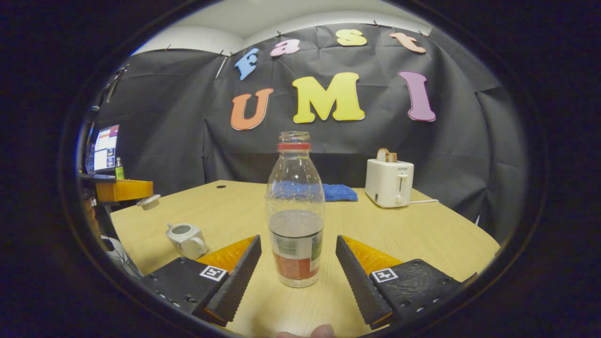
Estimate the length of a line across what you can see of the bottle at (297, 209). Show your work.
Real size ≈ 5.7 cm
Endpoints: (265, 209), (324, 209)
Size in the image = 324 − 265 = 59 px
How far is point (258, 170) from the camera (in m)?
0.91
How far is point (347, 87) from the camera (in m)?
0.63
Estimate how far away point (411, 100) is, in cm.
48.1
